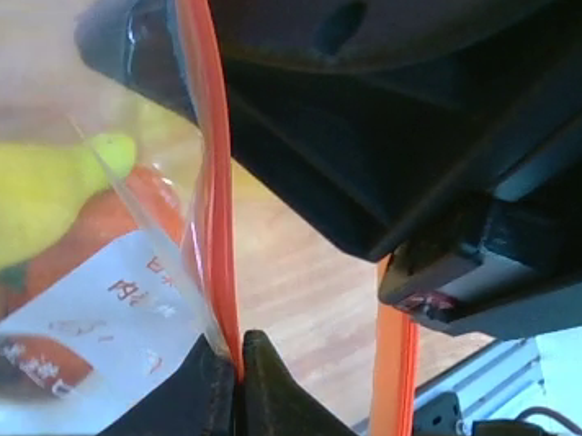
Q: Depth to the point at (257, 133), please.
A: From the lens, the point at (257, 133) is about 13.7 centimeters away.
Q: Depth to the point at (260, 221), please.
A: From the lens, the point at (260, 221) is about 47.7 centimeters away.
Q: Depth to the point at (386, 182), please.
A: From the lens, the point at (386, 182) is about 11.6 centimeters away.
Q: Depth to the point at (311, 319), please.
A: From the lens, the point at (311, 319) is about 50.4 centimeters away.
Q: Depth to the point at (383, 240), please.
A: From the lens, the point at (383, 240) is about 12.4 centimeters away.
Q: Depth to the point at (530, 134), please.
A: From the lens, the point at (530, 134) is about 7.5 centimeters away.
